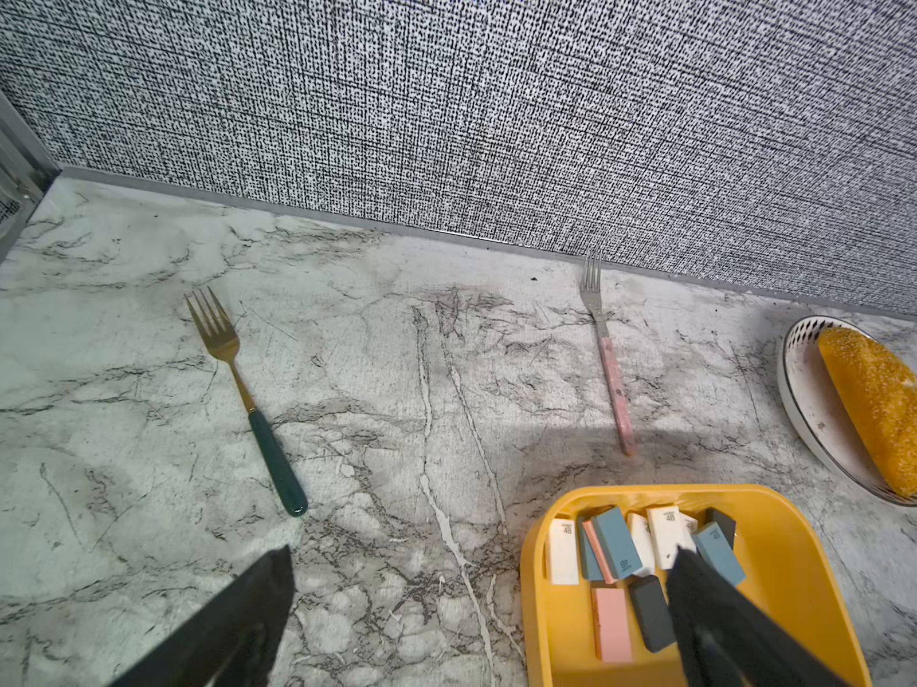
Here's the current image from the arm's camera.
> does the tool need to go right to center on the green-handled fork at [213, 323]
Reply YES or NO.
NO.
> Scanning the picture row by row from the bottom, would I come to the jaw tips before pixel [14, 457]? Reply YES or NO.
YES.
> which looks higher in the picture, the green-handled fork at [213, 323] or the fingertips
The green-handled fork at [213, 323].
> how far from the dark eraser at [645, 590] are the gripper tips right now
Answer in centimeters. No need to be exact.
Approximately 4 cm.
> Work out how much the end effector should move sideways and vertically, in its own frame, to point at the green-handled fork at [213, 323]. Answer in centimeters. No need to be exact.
21 cm left; 4 cm down.
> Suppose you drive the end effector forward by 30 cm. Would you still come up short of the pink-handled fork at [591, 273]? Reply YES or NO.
YES.
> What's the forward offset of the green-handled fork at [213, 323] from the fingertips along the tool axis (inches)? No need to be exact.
Approximately 9 in.
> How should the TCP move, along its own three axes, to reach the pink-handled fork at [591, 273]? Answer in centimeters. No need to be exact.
14 cm right; 4 cm down; 37 cm forward.
